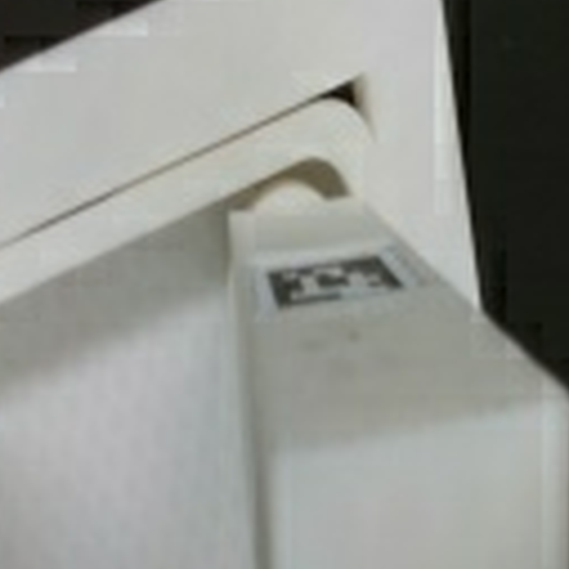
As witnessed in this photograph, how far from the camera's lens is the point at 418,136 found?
17.4 cm

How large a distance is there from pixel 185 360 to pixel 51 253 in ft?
0.14

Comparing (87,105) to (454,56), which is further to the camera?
(454,56)

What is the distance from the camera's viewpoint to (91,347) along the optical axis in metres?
0.20

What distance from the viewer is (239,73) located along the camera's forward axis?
17.1cm

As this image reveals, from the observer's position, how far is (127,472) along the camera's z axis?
0.668 feet

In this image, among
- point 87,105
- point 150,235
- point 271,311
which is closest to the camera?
point 271,311

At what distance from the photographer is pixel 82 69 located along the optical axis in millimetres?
169

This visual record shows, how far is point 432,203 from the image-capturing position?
0.576 ft

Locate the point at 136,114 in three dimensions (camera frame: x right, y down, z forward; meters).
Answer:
(-0.034, -0.022, 0.171)

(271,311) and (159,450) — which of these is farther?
(159,450)

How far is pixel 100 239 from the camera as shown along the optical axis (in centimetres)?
17.3

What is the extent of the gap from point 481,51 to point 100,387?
11.9 cm

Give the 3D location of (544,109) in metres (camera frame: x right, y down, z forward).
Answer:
(0.076, -0.029, 0.203)

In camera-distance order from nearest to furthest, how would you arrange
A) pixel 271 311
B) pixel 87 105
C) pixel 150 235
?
pixel 271 311, pixel 87 105, pixel 150 235

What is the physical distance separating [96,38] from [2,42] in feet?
0.13

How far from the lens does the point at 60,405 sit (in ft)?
0.66

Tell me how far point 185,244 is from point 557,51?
0.366ft

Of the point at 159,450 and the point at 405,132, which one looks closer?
the point at 405,132

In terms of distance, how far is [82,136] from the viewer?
0.17 metres

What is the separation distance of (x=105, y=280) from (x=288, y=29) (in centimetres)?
6.6

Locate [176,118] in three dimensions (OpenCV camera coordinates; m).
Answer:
(-0.025, -0.022, 0.171)

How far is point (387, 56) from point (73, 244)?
0.256ft
